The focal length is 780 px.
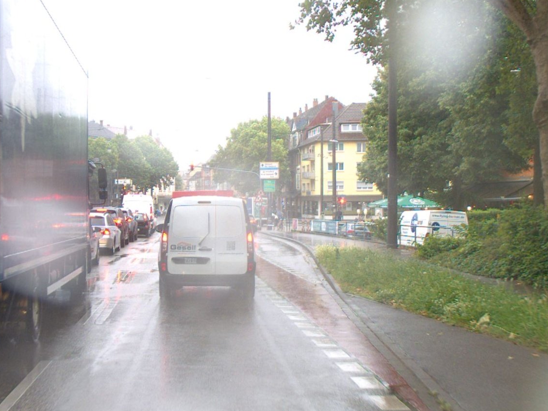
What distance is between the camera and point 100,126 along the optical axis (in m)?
6.62

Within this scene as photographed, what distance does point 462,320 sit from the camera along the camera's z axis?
35.6ft

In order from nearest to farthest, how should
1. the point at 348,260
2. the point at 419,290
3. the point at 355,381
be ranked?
the point at 355,381 < the point at 419,290 < the point at 348,260

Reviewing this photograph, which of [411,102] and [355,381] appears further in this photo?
[411,102]

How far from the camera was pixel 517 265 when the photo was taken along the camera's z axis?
1649 centimetres

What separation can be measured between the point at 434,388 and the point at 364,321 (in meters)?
4.16

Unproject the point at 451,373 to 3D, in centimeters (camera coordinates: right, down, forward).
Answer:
(170, 155, 769)

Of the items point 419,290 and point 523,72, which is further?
point 523,72

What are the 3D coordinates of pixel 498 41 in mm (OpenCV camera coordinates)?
(6219, -4360, 22316)

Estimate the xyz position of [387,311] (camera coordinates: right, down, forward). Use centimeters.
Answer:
(176, 157, 1230)

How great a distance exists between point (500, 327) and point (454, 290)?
2.54 m

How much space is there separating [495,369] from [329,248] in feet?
53.8

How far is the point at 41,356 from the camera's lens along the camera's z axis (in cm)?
635

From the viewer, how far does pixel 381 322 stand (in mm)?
11345

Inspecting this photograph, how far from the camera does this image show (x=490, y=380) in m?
7.29

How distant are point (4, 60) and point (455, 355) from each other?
539 cm

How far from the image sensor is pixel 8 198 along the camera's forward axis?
6.46 metres

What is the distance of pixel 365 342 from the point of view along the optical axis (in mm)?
9349

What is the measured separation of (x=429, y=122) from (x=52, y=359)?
44321 millimetres

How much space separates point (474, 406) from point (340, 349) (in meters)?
2.57

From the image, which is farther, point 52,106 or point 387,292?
point 387,292

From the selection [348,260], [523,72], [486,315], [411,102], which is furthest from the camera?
[411,102]

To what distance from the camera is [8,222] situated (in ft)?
21.2
